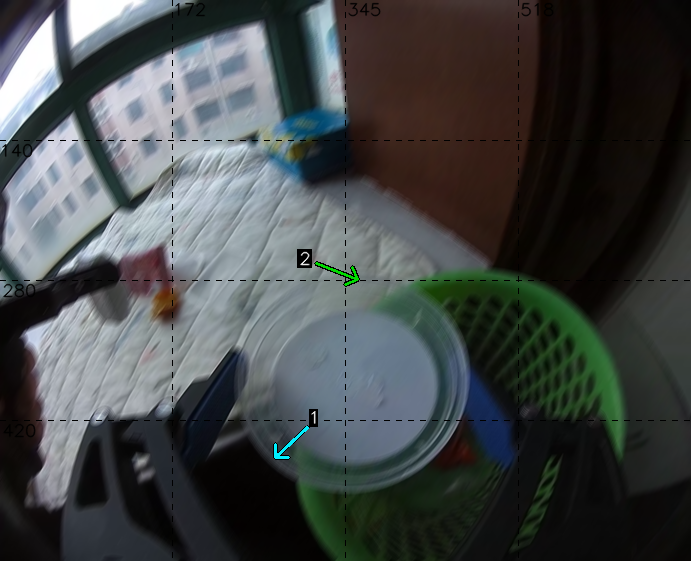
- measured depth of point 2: 12.8 cm
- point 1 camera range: 8.7 cm
